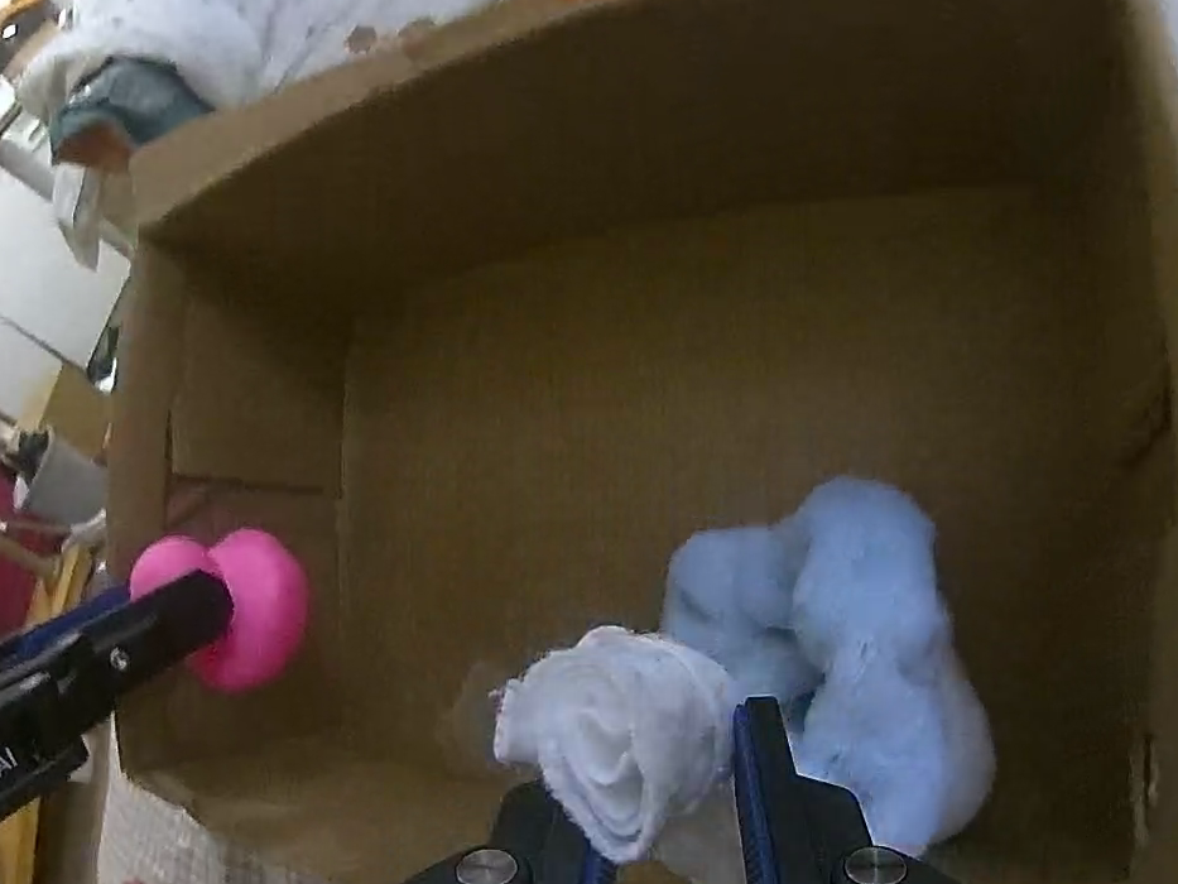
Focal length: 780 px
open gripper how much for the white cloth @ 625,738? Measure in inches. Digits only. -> 1.2
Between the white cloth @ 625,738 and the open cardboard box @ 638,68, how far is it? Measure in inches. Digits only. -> 5.3
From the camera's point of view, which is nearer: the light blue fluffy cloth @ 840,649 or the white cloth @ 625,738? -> white cloth
